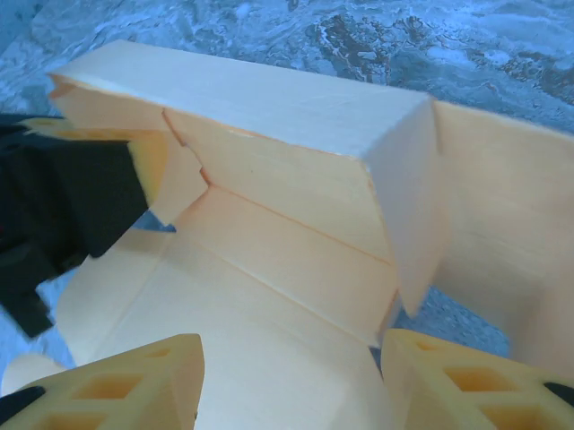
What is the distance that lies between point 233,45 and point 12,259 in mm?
291

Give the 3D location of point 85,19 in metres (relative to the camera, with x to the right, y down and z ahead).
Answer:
(-0.270, -0.262, 0.462)

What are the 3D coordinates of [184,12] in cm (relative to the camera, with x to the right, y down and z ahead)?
(-11.8, -23.0, 39.3)

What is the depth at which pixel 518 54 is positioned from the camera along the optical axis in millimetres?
242

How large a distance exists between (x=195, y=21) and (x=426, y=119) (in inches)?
14.70

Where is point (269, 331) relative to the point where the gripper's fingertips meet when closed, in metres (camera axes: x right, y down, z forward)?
(-0.012, 0.030, 0.105)

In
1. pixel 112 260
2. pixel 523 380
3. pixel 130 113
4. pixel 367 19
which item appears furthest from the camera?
pixel 367 19

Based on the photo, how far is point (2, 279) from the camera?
4.67 inches

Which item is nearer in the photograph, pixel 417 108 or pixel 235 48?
pixel 417 108

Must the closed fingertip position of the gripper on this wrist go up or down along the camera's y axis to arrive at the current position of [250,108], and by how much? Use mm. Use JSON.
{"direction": "up", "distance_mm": 64}

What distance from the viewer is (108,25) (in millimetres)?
436

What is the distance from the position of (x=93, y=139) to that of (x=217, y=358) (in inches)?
5.26

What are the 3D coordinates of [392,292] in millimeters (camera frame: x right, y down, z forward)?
(56, 41, 188)

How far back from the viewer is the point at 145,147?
0.169 metres

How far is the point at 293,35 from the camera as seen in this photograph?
12.66 inches

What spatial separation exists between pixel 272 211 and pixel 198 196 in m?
0.051

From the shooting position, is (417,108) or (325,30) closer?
(417,108)

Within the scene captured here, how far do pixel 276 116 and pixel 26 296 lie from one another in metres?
0.115

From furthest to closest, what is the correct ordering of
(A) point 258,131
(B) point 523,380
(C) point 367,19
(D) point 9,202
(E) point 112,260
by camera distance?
(C) point 367,19 > (E) point 112,260 > (D) point 9,202 > (A) point 258,131 > (B) point 523,380

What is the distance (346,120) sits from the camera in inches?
3.26

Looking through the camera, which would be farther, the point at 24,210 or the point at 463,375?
the point at 24,210

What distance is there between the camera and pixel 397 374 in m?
0.082

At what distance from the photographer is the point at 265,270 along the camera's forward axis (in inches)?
8.35

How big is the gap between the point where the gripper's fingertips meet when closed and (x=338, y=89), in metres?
0.070

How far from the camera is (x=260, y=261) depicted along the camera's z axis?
0.706ft

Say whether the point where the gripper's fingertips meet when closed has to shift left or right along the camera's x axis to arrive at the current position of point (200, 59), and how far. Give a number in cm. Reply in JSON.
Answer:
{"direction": "left", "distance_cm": 3.3}

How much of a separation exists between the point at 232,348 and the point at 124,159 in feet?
0.388
